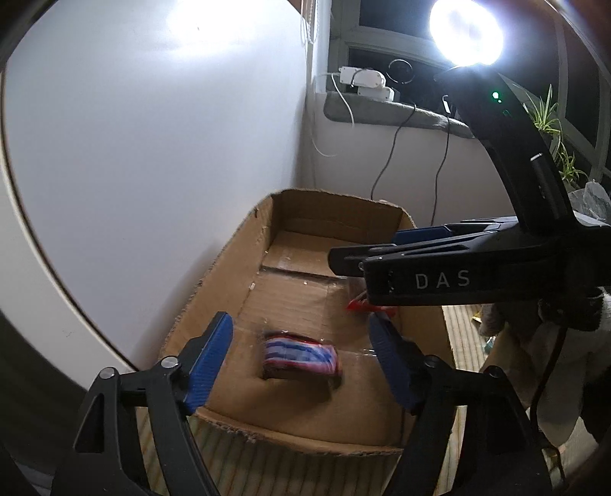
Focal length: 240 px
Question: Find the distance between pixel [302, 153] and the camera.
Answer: 58.1 cm.

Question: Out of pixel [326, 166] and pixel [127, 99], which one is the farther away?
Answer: Pixel [326, 166].

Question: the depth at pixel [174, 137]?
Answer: 15.2 cm.

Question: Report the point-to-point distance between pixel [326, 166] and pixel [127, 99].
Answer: 54.4 cm.

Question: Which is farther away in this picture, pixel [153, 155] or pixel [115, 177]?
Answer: Pixel [153, 155].

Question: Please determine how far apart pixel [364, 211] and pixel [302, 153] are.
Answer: 37.8 cm.

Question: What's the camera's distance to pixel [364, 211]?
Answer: 27.8 cm.

